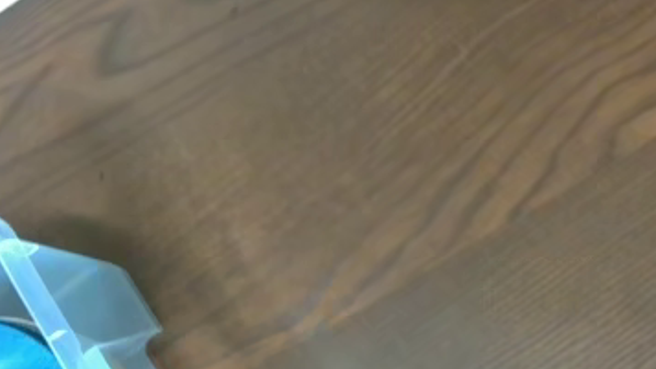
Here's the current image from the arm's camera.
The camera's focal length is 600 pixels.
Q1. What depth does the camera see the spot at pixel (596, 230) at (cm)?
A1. 37.5cm.

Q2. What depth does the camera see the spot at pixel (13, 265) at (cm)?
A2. 31.4cm.

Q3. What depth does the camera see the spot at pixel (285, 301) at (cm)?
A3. 41.5cm.

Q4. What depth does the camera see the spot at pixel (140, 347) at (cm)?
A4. 40.9cm.

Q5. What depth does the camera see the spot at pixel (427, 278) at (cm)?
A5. 39.5cm.

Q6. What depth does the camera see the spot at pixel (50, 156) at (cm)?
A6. 47.7cm.

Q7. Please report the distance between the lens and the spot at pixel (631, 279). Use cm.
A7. 36.5cm.

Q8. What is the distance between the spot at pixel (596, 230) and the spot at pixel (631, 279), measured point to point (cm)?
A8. 3.8cm.

